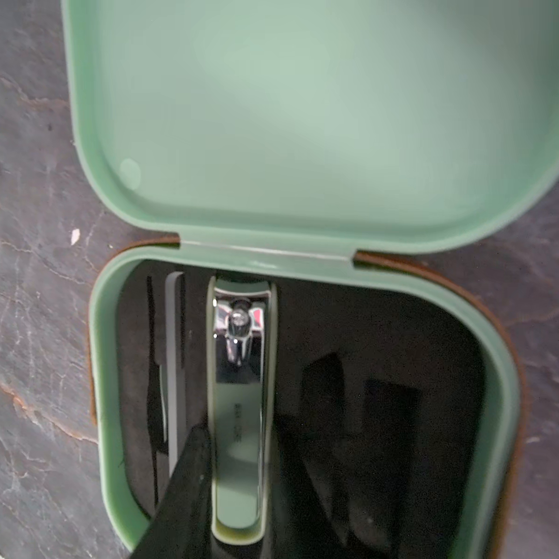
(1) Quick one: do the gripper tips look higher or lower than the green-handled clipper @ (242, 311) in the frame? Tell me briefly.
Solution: In the frame, the gripper tips appear lower than the green-handled clipper @ (242, 311).
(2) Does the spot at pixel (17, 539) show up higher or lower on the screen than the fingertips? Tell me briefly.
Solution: The spot at pixel (17, 539) is lower in the shot.
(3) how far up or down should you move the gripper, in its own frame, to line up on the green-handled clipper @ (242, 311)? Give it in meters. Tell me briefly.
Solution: The gripper should go 0.043 metres up.
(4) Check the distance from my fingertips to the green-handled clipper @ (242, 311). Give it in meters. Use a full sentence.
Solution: Measured from the fingertips, the green-handled clipper is 0.044 metres away.
